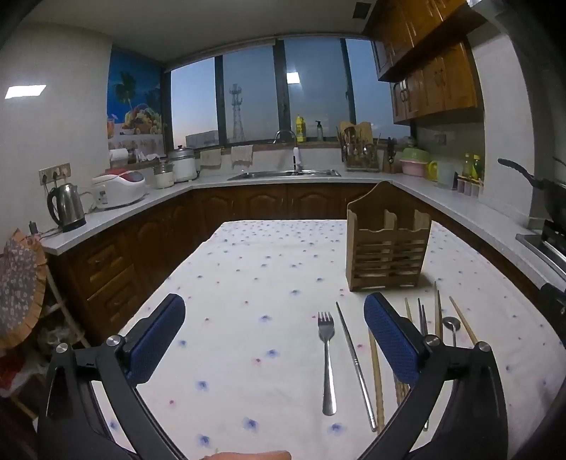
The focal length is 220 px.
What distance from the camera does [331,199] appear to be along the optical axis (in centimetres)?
139.5

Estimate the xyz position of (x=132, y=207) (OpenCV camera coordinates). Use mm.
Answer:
(-753, -135, 991)

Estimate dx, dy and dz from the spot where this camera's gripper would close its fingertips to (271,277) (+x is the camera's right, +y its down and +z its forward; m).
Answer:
(-0.001, 0.054, 0.295)

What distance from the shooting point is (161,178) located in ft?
4.984

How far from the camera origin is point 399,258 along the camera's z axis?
331mm

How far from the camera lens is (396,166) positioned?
1.589 meters

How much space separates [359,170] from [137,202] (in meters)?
1.638

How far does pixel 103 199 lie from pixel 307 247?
115.7cm

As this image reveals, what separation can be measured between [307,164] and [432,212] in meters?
1.251

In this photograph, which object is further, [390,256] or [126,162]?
[126,162]

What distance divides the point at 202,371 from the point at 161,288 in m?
0.226

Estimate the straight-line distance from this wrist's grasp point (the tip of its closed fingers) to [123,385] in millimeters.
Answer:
101

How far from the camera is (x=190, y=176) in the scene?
1.796 metres

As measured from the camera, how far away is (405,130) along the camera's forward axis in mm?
1669

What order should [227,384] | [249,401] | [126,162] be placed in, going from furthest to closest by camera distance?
[126,162], [227,384], [249,401]

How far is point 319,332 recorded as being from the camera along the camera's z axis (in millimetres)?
281

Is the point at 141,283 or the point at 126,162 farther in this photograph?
the point at 126,162

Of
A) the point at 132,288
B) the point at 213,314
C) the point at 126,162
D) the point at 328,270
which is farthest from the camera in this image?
the point at 126,162

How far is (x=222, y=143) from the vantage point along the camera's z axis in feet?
6.818

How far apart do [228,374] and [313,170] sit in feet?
5.954

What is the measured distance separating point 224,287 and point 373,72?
7.504ft

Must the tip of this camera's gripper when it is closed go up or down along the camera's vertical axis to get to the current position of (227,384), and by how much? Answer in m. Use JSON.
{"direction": "down", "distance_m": 0.142}

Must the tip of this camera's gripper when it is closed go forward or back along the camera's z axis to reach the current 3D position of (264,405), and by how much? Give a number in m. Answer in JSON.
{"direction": "forward", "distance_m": 0.049}

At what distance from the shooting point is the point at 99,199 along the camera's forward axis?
0.965m

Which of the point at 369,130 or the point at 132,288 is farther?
the point at 369,130

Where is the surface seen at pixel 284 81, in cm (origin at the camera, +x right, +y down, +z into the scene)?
(11.4, -148.4, 177.8)

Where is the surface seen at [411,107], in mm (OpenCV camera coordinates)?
(1056, -955, 1210)
